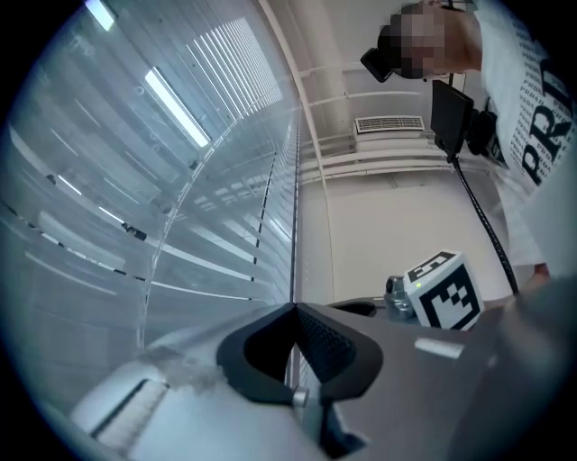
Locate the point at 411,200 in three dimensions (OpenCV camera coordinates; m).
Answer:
(1.634, -0.420, 1.467)

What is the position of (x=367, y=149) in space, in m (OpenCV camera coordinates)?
(0.946, -1.020, 1.406)

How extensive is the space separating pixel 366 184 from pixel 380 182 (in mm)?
218

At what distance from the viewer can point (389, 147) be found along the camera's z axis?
4.295ft

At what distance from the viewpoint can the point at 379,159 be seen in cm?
143.7

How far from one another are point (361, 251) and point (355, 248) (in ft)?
0.25

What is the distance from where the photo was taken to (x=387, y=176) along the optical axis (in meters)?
1.75

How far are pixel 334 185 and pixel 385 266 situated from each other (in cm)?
129.0

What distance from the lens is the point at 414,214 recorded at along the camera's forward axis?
1375 mm

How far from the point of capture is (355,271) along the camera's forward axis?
1.32 meters

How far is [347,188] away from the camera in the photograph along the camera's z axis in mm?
1818

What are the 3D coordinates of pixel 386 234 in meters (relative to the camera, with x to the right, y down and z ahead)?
(1.102, 0.038, 1.387)

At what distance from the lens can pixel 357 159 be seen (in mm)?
1427

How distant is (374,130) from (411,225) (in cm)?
121.2

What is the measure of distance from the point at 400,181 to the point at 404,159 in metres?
0.38

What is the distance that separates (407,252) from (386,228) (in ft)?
1.22

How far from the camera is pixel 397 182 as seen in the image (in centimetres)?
165.7

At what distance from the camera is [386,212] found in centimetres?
149.8
